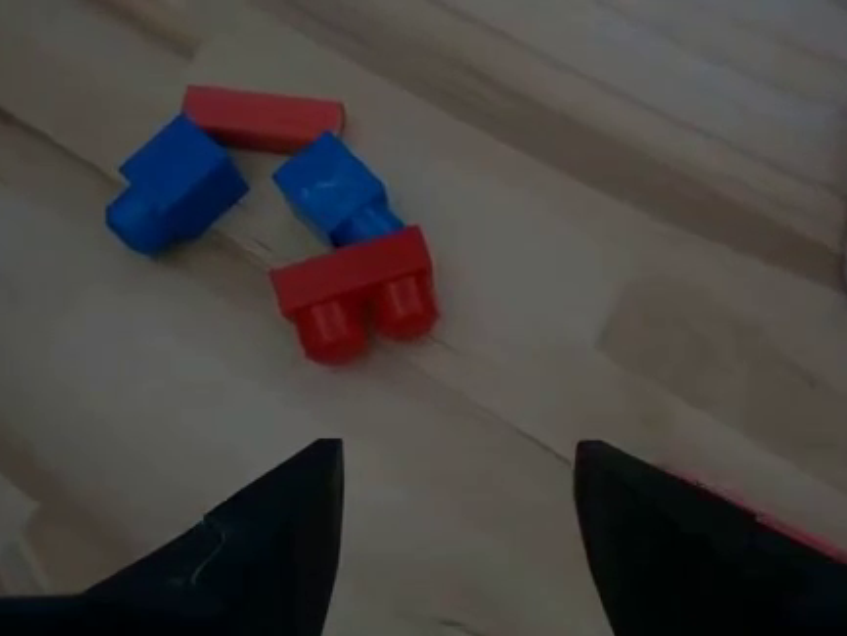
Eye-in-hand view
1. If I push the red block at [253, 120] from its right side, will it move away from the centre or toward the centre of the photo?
away from the centre
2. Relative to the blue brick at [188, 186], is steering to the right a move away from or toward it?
away from
